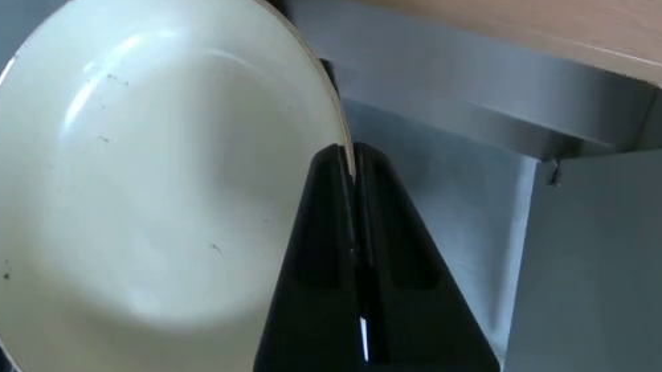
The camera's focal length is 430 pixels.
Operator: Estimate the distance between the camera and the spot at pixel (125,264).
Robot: 184 mm
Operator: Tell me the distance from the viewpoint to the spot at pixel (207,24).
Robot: 161 mm
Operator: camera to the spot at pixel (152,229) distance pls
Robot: 183 mm
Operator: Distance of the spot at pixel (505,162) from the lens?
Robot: 859 mm
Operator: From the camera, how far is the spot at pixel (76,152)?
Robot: 184 mm
